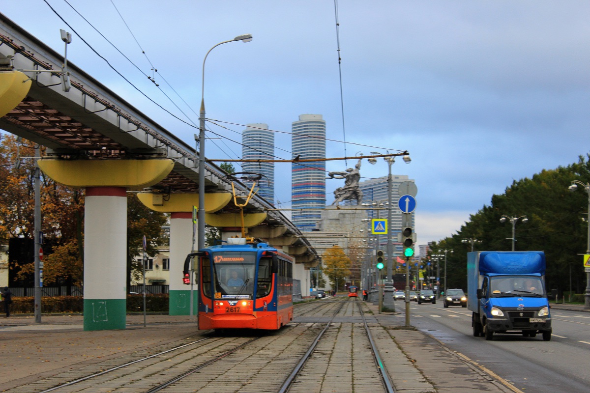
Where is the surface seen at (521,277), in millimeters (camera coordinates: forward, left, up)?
(19609, -6373, -2276)

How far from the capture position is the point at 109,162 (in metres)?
25.5

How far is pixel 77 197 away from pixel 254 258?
30.3 metres

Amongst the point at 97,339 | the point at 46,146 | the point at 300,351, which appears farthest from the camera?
the point at 46,146

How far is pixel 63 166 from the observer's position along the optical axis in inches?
1007

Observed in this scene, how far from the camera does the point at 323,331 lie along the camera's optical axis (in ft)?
77.7

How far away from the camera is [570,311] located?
4644 cm

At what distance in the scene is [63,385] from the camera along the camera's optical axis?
409 inches

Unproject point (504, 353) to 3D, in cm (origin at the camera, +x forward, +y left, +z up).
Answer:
(1588, -477, -359)

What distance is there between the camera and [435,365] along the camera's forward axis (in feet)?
44.1

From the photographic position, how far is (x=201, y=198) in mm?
27188

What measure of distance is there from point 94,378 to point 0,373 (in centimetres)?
212

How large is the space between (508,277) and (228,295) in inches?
320

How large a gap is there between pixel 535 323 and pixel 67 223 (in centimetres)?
3932

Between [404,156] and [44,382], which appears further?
[404,156]

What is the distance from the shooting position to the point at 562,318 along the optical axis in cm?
3378

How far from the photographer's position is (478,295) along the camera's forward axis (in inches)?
768

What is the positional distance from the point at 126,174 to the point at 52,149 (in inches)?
115

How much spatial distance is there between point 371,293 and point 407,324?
4105 centimetres

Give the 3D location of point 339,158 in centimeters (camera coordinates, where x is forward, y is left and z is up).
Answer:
(2689, -170, 145)

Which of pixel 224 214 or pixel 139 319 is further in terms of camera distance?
pixel 224 214

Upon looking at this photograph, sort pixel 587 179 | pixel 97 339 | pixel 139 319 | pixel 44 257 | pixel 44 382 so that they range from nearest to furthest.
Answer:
pixel 44 382 → pixel 97 339 → pixel 139 319 → pixel 44 257 → pixel 587 179

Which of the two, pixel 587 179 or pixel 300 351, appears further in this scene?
pixel 587 179
